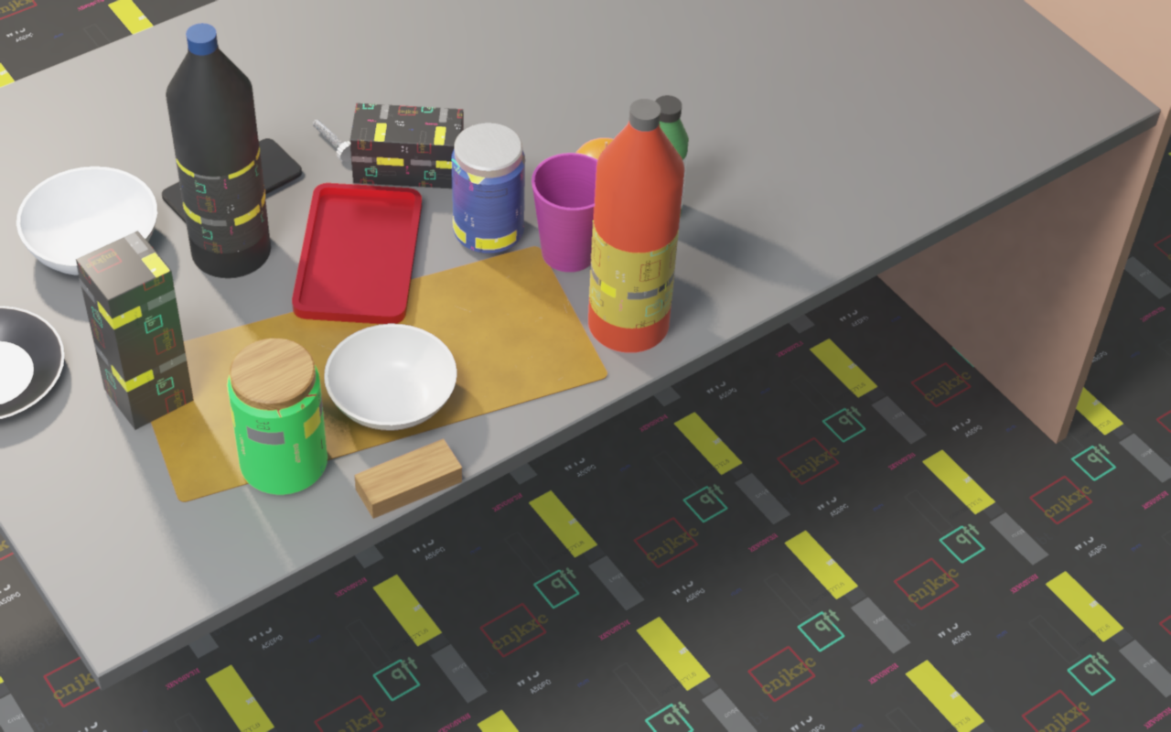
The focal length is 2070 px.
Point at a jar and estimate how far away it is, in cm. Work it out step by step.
Location: (277, 416)
Opposite edges: (268, 338), (286, 493)
Apparent size = √((286 - 268)² + (493 - 338)²) = 156 px
Real size ≈ 16.1 cm
Distance = focal length × real size / apparent size = 2070 × 16.1 / 156 = 213.6 cm
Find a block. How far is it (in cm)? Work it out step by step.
Location: (408, 479)
Opposite edges: (361, 498), (455, 458)
Apparent size = √((455 - 361)² + (498 - 458)²) = 102 px
Real size ≈ 10.4 cm
Distance = focal length × real size / apparent size = 2070 × 10.4 / 102 = 211.1 cm
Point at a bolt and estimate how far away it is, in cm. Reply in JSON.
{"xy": [335, 141], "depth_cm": 237.7}
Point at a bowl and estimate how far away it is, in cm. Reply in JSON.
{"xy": [390, 376], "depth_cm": 216.6}
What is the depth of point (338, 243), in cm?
228.8
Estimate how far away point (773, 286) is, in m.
2.277
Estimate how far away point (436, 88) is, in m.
2.465
